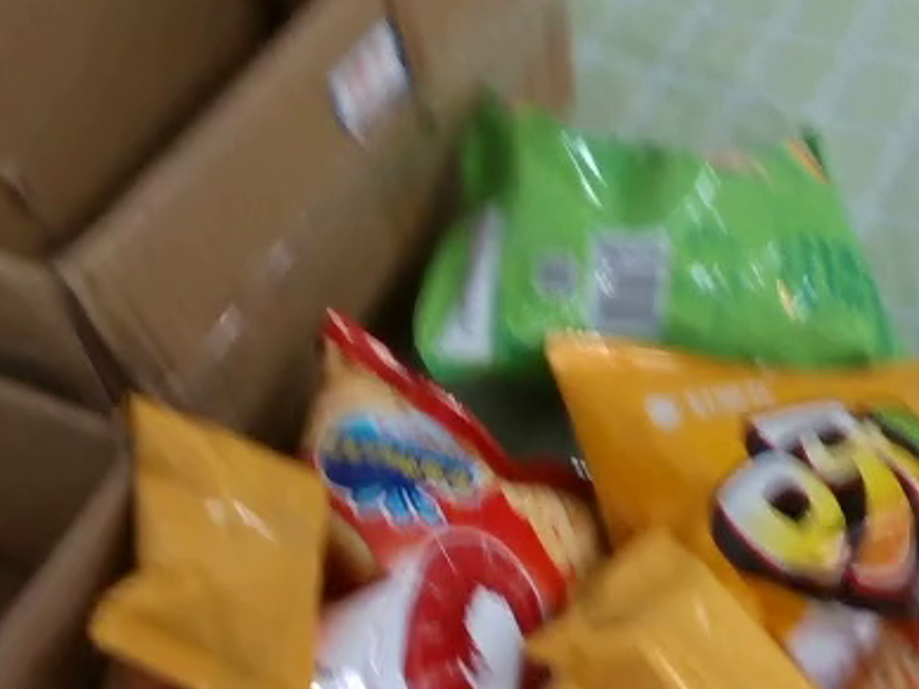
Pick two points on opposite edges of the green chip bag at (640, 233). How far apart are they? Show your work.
True span: about 16.5 cm
Edges: (441, 244), (848, 223)
Span in the image = sqrt((848 - 441)^2 + (244 - 223)^2) = 408 px
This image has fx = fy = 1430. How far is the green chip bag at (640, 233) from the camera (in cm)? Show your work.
Distance = focal length * true span / span in the image = 1430 * 16.5 / 408 = 57.8 cm
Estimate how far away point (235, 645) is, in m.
0.383
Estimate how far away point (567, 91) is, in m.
0.671
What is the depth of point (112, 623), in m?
0.368
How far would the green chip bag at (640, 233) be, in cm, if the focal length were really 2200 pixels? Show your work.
Distance = focal length * true span / span in the image = 2200 * 16.5 / 408 = 89.0 cm
